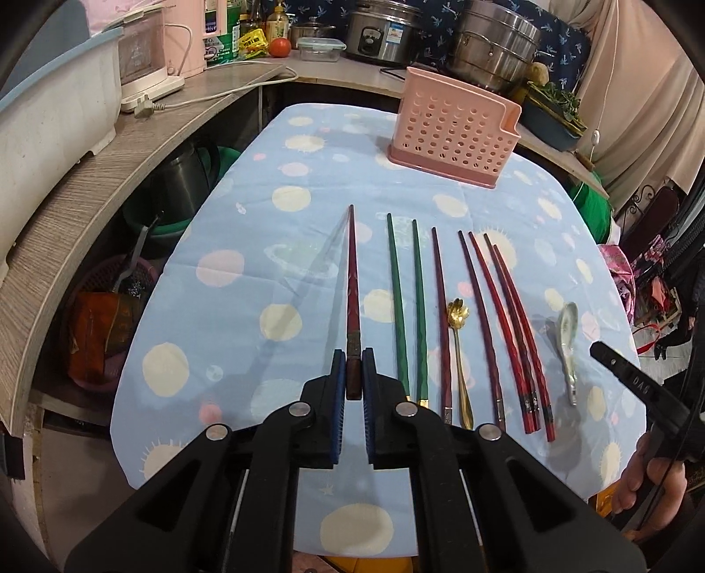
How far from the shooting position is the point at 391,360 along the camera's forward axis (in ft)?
0.69

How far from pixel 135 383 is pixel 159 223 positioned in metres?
0.43

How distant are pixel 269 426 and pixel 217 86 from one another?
1.793 feet

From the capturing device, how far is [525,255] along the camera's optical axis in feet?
1.00

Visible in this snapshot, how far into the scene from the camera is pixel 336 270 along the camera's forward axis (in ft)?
0.82

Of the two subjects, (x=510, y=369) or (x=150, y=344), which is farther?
(x=510, y=369)

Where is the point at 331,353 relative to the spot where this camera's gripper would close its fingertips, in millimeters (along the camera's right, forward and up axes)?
(-17, 77, -18)

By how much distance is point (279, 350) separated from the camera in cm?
20.2

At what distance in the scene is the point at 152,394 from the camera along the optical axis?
0.16m

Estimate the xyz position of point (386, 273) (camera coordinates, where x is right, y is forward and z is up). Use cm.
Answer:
(3.2, 25.7, 1.2)

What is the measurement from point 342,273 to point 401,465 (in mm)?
198

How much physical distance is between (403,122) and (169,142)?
0.31 meters

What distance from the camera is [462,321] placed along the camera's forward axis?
23.1cm

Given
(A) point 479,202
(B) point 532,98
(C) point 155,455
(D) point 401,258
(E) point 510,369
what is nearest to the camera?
(C) point 155,455

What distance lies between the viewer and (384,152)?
1.275ft

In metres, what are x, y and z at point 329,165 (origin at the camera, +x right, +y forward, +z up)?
(-0.032, 0.343, 0.163)

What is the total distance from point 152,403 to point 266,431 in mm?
175

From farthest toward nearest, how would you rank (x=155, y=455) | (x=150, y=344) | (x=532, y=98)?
1. (x=532, y=98)
2. (x=150, y=344)
3. (x=155, y=455)

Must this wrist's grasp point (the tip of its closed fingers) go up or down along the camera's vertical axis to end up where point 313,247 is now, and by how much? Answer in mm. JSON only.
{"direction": "up", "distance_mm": 72}

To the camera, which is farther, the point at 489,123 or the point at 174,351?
the point at 489,123

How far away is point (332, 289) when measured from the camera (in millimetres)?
239

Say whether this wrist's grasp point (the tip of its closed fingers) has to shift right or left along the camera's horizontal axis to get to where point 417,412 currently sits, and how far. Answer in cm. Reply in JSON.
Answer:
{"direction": "right", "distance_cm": 1.9}

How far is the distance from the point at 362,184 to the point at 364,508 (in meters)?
0.34

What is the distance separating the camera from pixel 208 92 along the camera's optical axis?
1.093 feet

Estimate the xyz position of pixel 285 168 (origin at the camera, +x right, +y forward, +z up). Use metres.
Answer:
(-0.090, 0.328, 0.156)

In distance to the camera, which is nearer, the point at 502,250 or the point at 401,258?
the point at 401,258

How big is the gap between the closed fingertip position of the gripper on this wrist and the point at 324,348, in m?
0.08
